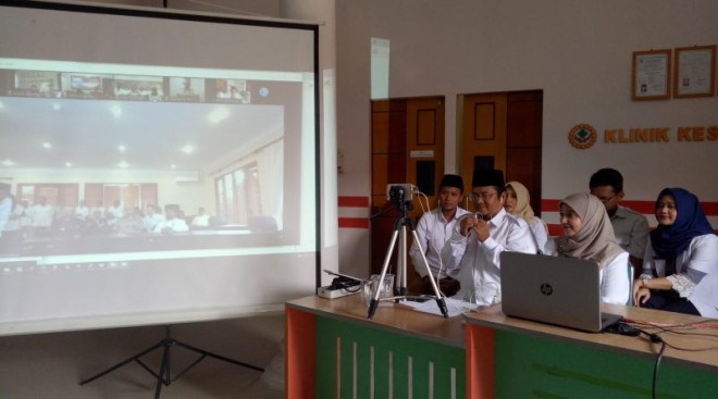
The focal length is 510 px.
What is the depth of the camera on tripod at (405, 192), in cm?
242.0
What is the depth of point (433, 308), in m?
2.393
